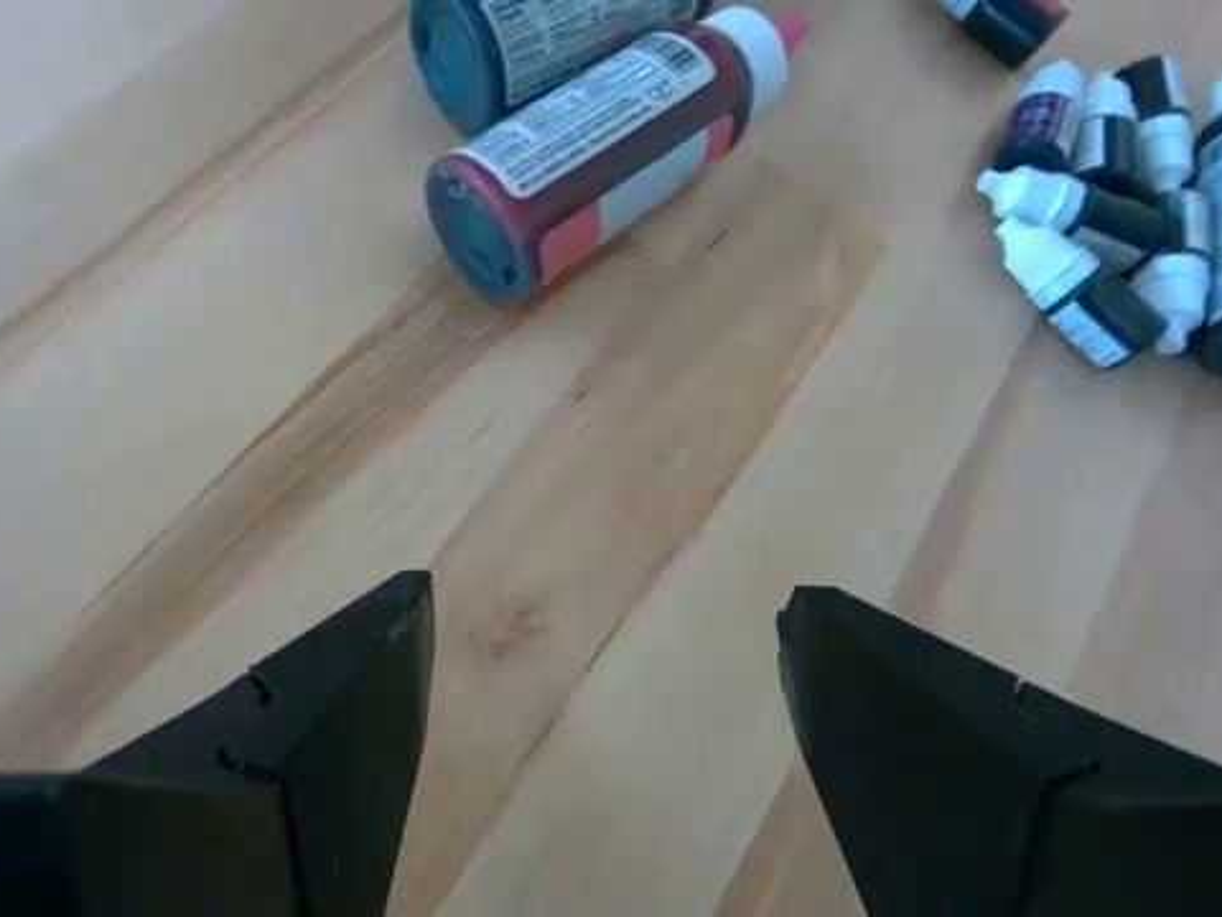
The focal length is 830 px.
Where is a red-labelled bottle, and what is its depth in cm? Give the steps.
Location: (561, 177)
Edge pixels: (588, 72), (663, 199)
Span in pixels = √((663 - 588)² + (199 - 72)²) = 147 px
Real span ≈ 3.2 cm
Distance from the camera = focal length · real span / span in pixels = 830 · 3.2 / 147 = 18.1 cm
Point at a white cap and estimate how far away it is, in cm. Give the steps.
Location: (1172, 281)
Edge pixels: (1172, 255), (1172, 355)
Span in pixels = 355 - 255 = 100 px
Real span ≈ 2.7 cm
Distance from the camera = focal length · real span / span in pixels = 830 · 2.7 / 100 = 22.4 cm
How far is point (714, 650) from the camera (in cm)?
17.6
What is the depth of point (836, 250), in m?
0.219
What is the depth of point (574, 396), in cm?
19.0
